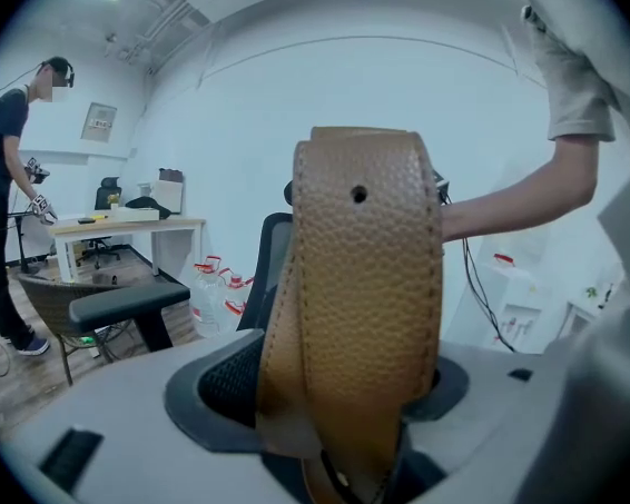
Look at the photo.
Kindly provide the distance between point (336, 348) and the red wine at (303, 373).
I can't find the red wine in this picture.
Point (391, 194) is how far from point (389, 180)?
Somewhere around 0.6 centimetres.
Locate a wide tan strap with one point.
(367, 295)
Say the depth of point (321, 220).
Estimated at 6.4 centimetres.
